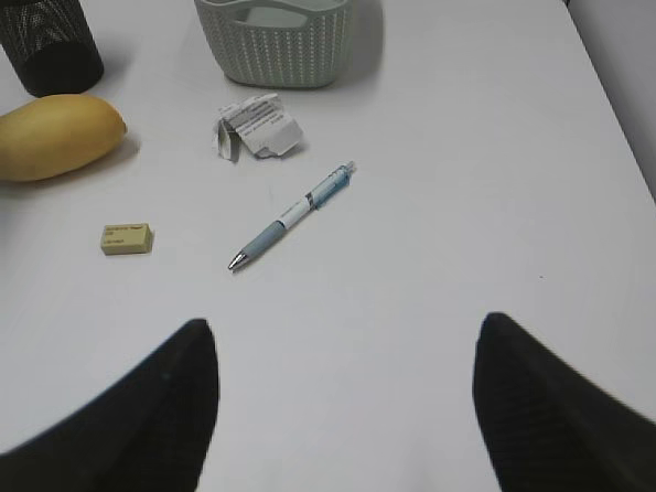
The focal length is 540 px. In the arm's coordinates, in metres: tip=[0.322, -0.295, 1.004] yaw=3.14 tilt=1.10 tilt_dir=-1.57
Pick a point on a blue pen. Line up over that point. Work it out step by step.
Blue pen: pixel (292, 215)
Spot straight below the gripper: below the picture
Offset right in the picture ≈ -0.040 m
Offset up in the picture ≈ 0.228 m
Picture right, in the arm's axes = (cos(yaw), sin(yaw)) = (cos(3.14), sin(3.14)) = (-1.000, 0.002)
Picture up, in the arm's axes = (-sin(yaw), cos(yaw)) = (-0.002, -1.000)
Move = offset right × picture right + offset up × picture up = -0.040 × (-1.000, 0.002) + 0.228 × (-0.002, -1.000) = (0.040, -0.228) m
New position = tip + move = (0.322, -0.295) + (0.040, -0.228) = (0.362, -0.523) m
Length of the move = √(0.040² + (-0.228)²) = 0.231 m
Lined up before moving (within 0.02 m)? 0.231 ≥ 0.02, so no
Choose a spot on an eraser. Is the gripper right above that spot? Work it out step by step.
Eraser: pixel (127, 238)
Spot straight below the gripper: below the picture
Offset right in the picture ≈ -0.160 m
Offset up in the picture ≈ 0.204 m
Picture right, in the arm's axes = (cos(yaw), sin(yaw)) = (cos(3.14), sin(3.14)) = (-1.000, 0.002)
Picture up, in the arm's axes = (-sin(yaw), cos(yaw)) = (-0.002, -1.000)
Move = offset right × picture right + offset up × picture up = -0.160 × (-1.000, 0.002) + 0.204 × (-0.002, -1.000) = (0.160, -0.204) m
New position = tip + move = (0.322, -0.295) + (0.160, -0.204) = (0.482, -0.499) m
Length of the move = √(0.160² + (-0.204)²) = 0.259 m
Lined up (within 0.02 m)? 0.259 ≥ 0.02, so no
